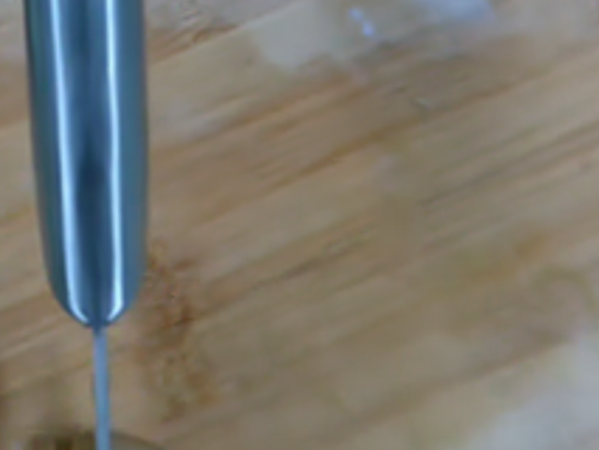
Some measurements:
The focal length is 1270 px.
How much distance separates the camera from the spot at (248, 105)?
Roughly 26.2 centimeters

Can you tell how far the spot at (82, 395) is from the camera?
Roughly 25.5 centimeters

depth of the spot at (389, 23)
Roughly 26.6 centimeters

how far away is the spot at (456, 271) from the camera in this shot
Roughly 26.6 centimeters

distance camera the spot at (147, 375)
Roughly 25.8 centimeters

